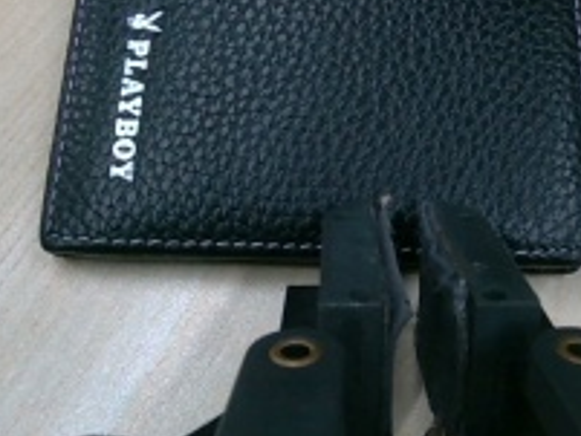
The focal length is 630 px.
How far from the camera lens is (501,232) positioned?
9.5 cm

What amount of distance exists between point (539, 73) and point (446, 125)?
0.105ft

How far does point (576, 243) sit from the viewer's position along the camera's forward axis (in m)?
0.105

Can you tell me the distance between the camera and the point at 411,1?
0.110 meters

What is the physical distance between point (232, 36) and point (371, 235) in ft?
0.145

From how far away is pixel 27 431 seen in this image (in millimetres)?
105

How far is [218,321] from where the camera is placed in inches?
4.40

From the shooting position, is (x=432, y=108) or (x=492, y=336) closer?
(x=492, y=336)

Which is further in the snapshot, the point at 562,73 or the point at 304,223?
the point at 562,73

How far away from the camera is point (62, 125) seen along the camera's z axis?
115 millimetres

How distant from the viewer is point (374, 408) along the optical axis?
0.234ft

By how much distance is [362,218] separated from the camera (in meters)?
0.091

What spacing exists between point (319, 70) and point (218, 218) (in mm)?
29

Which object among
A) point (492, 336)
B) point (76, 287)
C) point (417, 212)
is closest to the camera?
point (492, 336)

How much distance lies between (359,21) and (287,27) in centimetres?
1.3

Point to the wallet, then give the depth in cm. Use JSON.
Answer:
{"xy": [330, 47], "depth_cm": 10.5}

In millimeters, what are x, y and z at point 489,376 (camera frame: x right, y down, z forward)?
(23, 18, 70)

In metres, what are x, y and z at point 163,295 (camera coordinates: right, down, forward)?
(-0.022, 0.014, 0.114)
